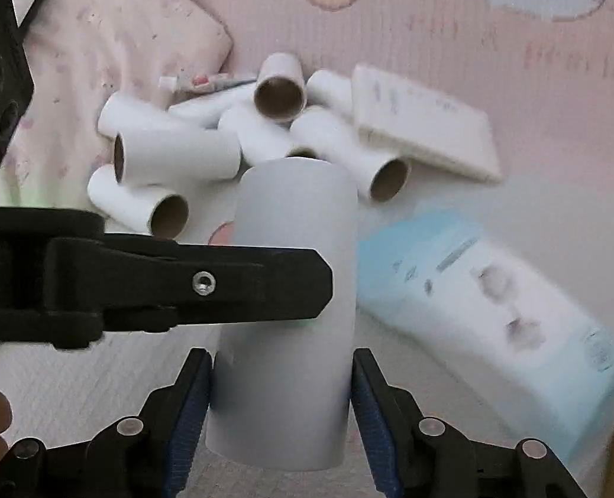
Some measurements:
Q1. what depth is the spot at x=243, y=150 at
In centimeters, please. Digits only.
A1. 29

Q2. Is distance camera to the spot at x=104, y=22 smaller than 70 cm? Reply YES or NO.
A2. YES

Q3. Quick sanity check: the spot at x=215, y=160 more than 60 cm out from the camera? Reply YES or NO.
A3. NO

